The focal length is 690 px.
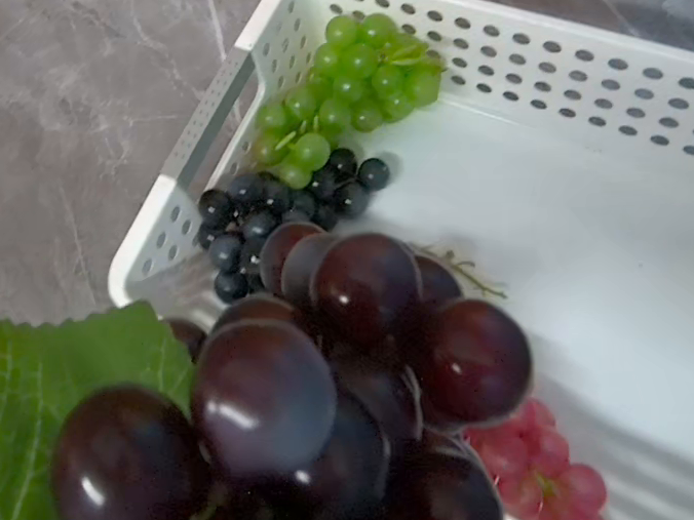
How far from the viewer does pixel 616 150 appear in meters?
0.399

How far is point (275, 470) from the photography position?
86 millimetres

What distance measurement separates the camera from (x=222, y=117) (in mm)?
356

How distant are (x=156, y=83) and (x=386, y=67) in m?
0.176

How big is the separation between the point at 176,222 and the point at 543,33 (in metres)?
0.202

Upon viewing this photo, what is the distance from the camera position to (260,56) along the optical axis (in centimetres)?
37.2

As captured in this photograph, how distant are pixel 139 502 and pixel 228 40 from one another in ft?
1.412

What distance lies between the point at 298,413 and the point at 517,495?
10.29 inches

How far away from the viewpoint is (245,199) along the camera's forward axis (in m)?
0.356

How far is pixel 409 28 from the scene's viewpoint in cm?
38.6

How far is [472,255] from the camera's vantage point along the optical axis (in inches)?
15.64

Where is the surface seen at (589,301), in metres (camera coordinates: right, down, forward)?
(0.118, 0.016, 0.386)

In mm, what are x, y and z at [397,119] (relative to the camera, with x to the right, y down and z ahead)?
(27, -78, 411)

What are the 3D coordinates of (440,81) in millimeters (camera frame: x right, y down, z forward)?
(49, -93, 385)

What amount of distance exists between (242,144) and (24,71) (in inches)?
8.66

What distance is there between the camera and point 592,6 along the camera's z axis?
1.460 feet

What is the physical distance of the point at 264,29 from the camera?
1.200 ft

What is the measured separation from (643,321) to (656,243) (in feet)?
0.130
